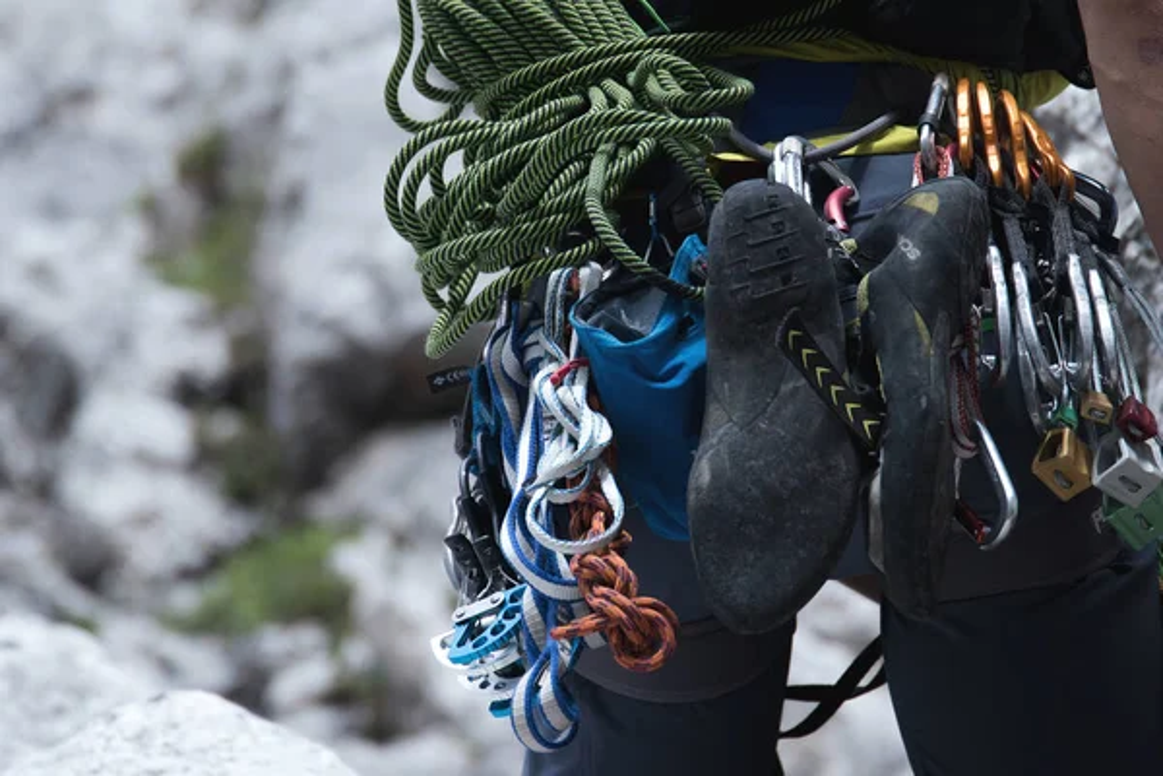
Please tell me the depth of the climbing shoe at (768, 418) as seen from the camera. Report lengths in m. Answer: 1.39
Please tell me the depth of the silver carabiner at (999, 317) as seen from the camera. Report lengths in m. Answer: 1.44
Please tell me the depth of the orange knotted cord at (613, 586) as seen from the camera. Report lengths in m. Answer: 1.44
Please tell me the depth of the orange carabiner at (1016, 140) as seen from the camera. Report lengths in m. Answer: 1.53
